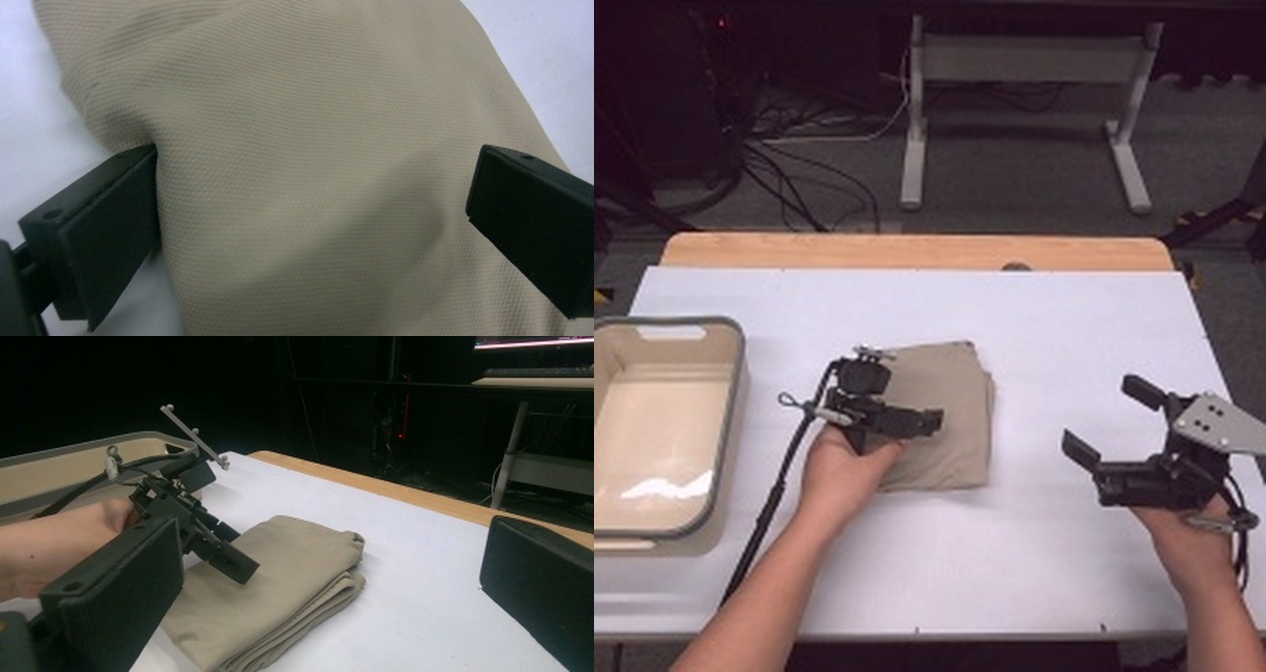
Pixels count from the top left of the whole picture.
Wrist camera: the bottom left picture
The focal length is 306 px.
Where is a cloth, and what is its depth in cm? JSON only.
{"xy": [294, 581], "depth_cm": 27.9}
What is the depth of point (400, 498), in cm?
51.2
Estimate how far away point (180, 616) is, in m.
0.260
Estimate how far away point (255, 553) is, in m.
0.338
